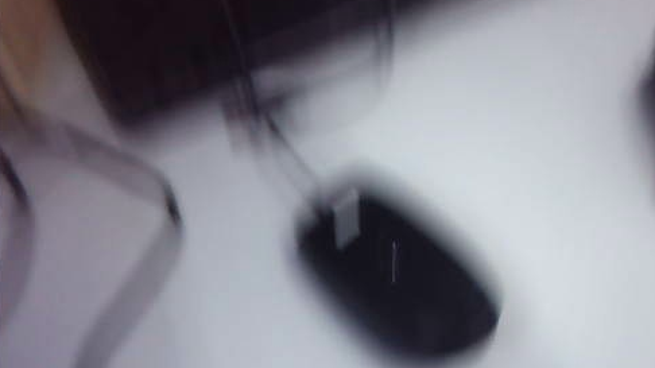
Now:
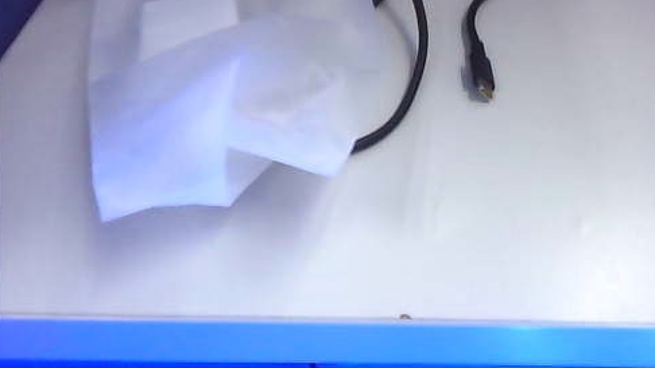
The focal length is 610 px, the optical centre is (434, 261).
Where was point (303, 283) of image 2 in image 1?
out of view
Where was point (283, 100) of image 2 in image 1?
out of view
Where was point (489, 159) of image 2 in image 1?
out of view
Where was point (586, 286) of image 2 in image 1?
out of view
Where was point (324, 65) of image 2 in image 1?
out of view
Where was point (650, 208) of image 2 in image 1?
out of view
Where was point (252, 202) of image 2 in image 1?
out of view
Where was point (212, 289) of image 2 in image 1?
out of view
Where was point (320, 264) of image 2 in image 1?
out of view
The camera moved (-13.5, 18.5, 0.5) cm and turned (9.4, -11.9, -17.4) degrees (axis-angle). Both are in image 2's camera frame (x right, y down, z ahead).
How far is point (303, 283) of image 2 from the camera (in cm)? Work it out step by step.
Same point in image 1: out of view, so can't triangulate
Depth ≈ 19.8 cm
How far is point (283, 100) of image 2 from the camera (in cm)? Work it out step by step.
Same point in image 1: out of view, so can't triangulate
Depth ≈ 19.2 cm
